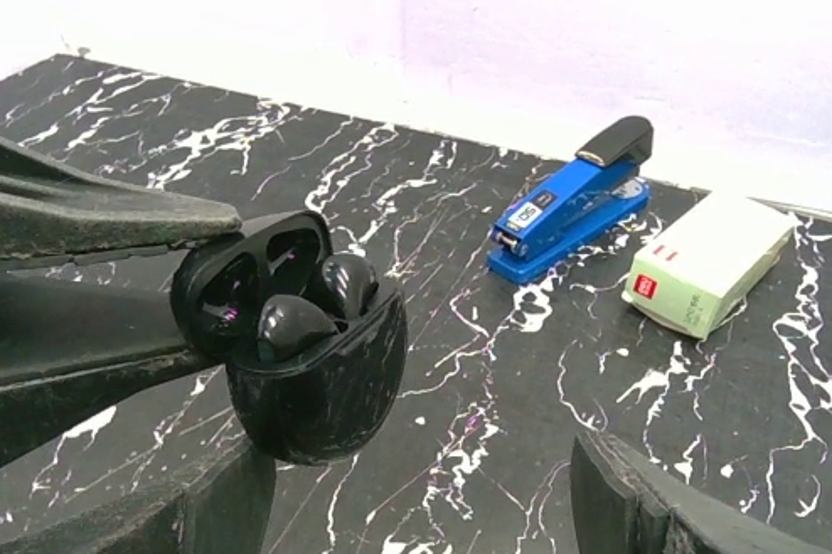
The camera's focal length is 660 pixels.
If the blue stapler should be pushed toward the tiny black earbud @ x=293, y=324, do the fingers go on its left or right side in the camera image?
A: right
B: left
A
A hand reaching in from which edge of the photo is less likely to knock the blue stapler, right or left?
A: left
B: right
A
